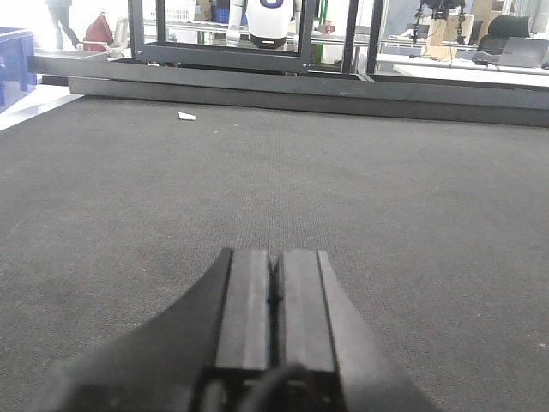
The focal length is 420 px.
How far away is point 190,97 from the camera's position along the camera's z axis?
97.6 centimetres

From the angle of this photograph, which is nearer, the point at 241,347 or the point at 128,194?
the point at 241,347

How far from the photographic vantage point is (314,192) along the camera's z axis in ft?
1.815

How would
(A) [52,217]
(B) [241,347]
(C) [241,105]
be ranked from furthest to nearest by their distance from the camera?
(C) [241,105] → (A) [52,217] → (B) [241,347]

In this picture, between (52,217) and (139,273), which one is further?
(52,217)

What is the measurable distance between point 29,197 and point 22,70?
745 mm

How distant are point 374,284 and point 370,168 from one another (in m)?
0.313

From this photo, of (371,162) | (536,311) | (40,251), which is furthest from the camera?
(371,162)

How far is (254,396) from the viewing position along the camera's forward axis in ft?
0.234

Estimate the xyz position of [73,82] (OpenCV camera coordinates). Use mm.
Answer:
(-435, -238, 975)

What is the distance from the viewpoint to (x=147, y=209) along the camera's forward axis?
1.566ft

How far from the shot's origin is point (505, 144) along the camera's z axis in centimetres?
82.8

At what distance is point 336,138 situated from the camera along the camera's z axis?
2.625 ft

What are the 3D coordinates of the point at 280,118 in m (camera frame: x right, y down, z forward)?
(0.034, -0.149, 0.914)

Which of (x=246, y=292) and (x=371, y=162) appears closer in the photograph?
(x=246, y=292)

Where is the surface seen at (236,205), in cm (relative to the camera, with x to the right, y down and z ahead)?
(-3.3, 2.2, 50.0)

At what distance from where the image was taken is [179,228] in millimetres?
439

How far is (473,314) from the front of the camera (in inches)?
13.49

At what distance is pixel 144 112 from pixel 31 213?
18.46 inches

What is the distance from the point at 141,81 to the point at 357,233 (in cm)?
69.9

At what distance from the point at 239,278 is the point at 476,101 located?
101.0cm

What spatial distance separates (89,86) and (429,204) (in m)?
0.789

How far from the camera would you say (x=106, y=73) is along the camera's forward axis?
96.4cm
